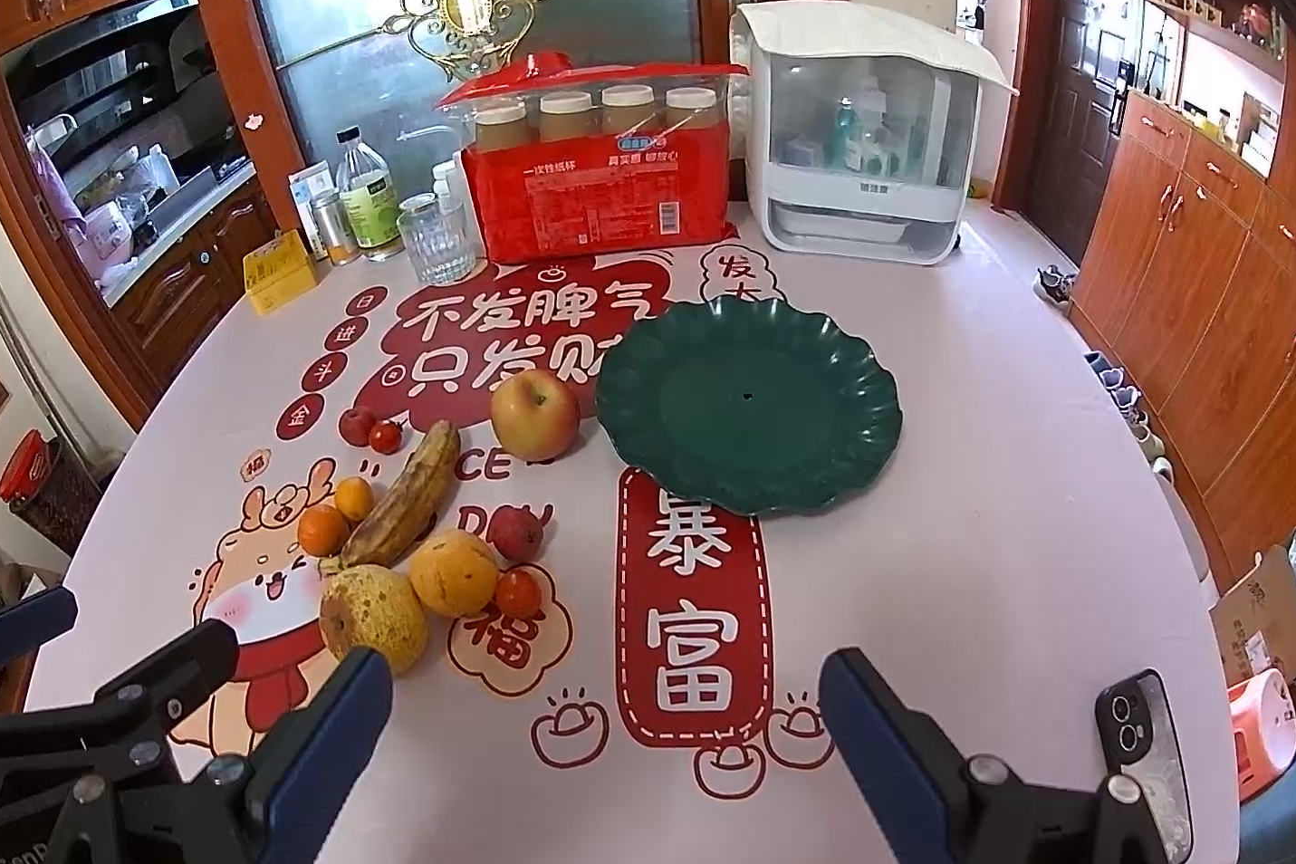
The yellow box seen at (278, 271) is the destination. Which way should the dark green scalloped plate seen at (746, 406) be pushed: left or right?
left
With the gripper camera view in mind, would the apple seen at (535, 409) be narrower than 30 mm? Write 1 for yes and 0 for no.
0
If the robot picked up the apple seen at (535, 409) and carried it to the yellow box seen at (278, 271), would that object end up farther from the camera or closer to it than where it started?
farther
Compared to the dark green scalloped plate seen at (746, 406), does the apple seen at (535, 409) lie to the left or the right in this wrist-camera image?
left
